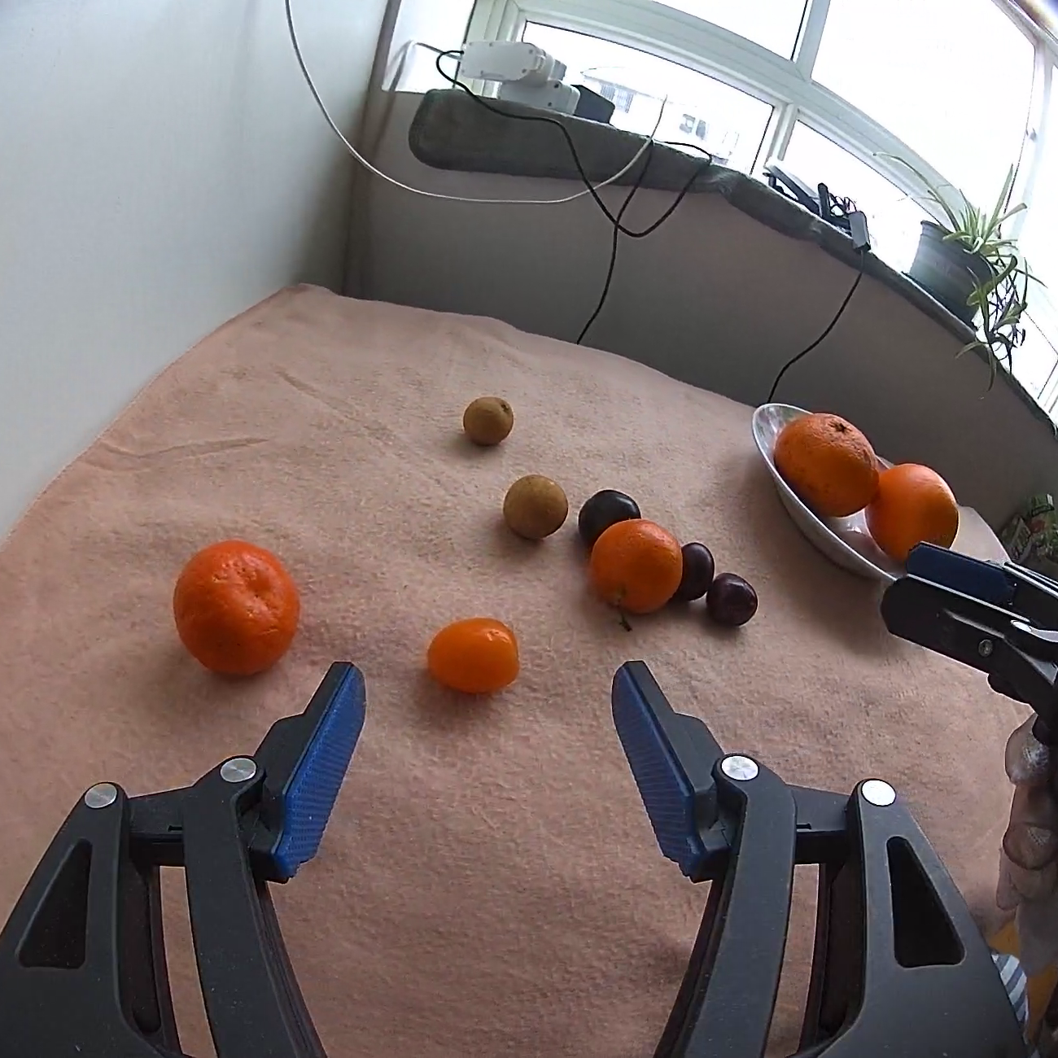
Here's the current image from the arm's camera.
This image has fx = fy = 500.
Operator: How far off is the cloth at (487,898) from the windowsill at (456,133)? Measure in metres. Tell me briefly.
Robot: It comes to 0.544 m.
Operator: What does the small orange fruit at (469,655) measure across? Measure in metres. Tell me briefly.
Robot: I'd put it at 0.027 m.
Operator: Seen from the camera, which is farther off, the small orange fruit at (469,655) or the windowsill? Tell me briefly.
Robot: That's the windowsill.
